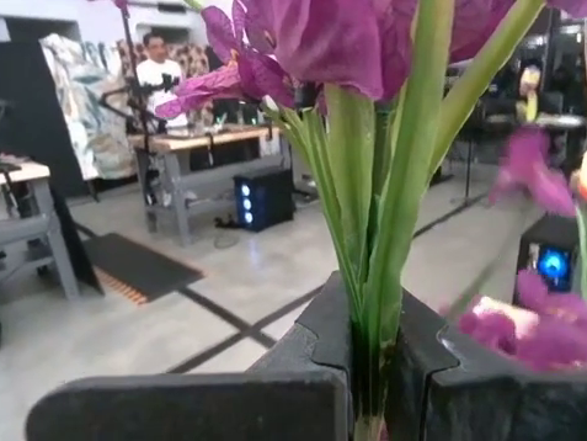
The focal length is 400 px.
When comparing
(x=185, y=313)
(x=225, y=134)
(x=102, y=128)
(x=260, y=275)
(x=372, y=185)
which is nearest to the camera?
(x=372, y=185)

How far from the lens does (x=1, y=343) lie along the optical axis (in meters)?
2.266

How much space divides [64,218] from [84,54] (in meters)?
2.986

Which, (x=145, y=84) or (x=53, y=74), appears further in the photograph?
(x=53, y=74)

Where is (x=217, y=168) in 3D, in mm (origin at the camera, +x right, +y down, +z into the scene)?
(-650, -451, 3505)

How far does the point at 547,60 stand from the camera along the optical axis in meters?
3.773

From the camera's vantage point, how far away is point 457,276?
2533 millimetres

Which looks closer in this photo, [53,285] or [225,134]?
[53,285]

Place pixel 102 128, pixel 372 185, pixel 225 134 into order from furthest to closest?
pixel 102 128
pixel 225 134
pixel 372 185

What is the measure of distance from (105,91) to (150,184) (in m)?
2.002

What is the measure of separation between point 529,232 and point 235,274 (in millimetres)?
1883

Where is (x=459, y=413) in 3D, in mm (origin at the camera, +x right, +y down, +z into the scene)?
(20, 23, 46)

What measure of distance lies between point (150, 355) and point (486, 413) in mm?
2245

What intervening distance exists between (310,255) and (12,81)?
3.613m

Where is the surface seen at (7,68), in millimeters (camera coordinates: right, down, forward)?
(-2850, -1523, 4212)

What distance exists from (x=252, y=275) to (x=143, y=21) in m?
2.746

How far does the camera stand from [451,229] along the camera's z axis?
329.0cm

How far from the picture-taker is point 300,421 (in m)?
0.036

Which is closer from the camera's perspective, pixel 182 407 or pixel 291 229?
pixel 182 407

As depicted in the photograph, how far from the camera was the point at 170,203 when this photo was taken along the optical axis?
3406 mm

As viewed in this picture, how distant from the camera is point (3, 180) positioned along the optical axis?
2.284m

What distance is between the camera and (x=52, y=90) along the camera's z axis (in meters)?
4.503

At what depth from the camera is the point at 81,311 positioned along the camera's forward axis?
2535mm
